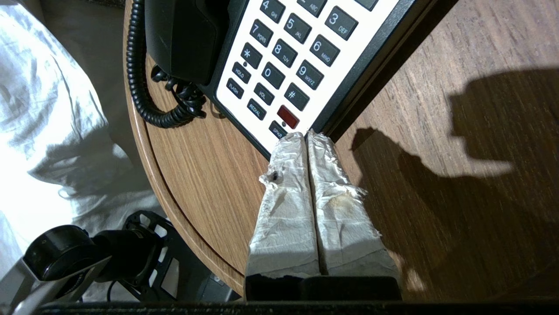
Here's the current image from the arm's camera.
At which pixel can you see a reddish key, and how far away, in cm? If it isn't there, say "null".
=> column 288, row 117, 16.6 centimeters
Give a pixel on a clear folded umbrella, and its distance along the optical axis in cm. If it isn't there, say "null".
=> null
